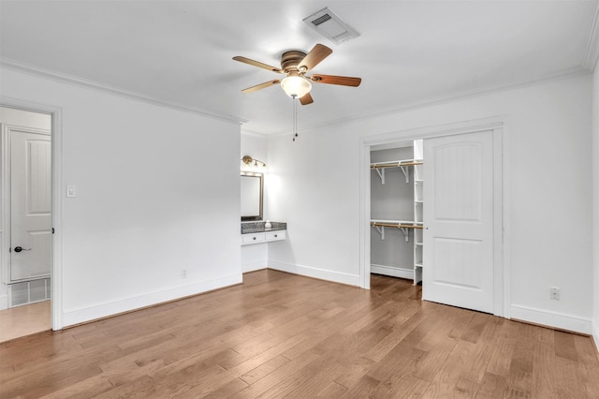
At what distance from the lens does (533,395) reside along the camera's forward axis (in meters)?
2.04

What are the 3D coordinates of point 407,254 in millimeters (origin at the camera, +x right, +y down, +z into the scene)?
(1760, 892, 5102)

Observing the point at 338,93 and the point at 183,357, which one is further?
the point at 338,93

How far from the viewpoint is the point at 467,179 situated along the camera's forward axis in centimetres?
363

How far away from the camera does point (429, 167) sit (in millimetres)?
3930

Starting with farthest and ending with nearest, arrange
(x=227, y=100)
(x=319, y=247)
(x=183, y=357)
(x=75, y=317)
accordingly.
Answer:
(x=319, y=247), (x=227, y=100), (x=75, y=317), (x=183, y=357)

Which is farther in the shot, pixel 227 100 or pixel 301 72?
pixel 227 100

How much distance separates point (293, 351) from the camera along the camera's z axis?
8.54ft

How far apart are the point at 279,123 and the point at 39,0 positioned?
324 centimetres

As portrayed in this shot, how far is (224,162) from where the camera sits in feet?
15.0

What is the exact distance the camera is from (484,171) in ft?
11.5

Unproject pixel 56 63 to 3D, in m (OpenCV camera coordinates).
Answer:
(-2.17, -1.22, 2.80)

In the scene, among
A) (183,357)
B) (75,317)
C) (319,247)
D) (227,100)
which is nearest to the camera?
(183,357)

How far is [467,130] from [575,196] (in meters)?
1.19

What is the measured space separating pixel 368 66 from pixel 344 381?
260cm

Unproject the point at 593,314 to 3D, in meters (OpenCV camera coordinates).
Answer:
(2.67, 1.04, 2.84)

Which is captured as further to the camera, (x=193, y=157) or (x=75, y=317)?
(x=193, y=157)

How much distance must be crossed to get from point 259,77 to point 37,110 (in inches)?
83.9

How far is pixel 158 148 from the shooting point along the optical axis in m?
3.86

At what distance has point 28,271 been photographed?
390 cm

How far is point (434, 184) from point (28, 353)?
4375mm

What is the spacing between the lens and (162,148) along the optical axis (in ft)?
12.8

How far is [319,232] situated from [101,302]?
3013 millimetres
